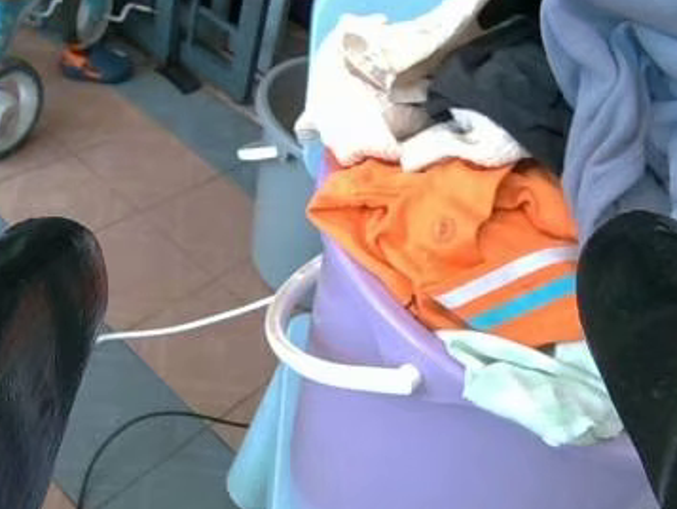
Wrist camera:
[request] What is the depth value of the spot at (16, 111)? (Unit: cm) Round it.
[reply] Approximately 121 cm
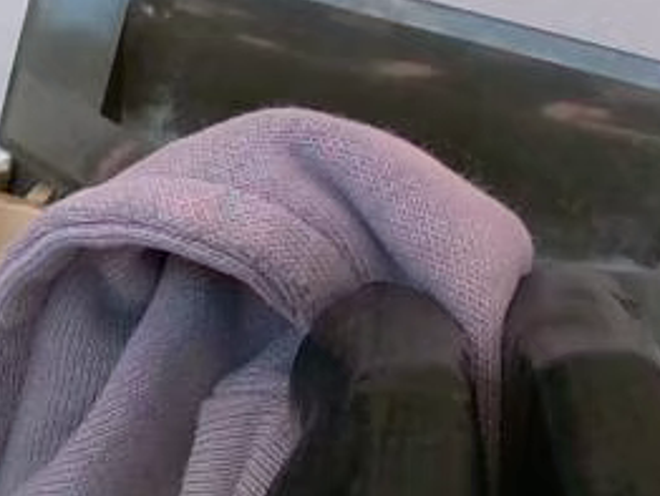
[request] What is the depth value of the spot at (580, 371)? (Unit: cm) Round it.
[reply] Approximately 7 cm
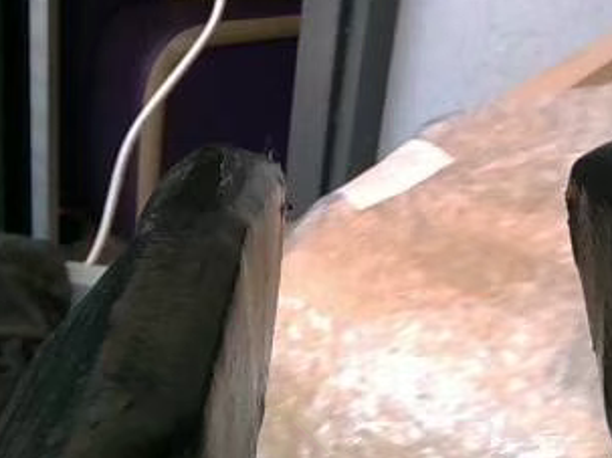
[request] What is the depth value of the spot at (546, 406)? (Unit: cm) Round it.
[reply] Approximately 19 cm
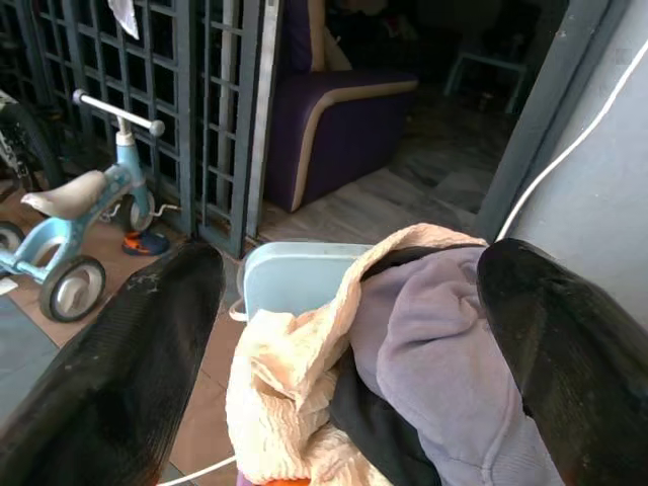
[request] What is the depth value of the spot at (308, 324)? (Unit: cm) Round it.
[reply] Approximately 29 cm
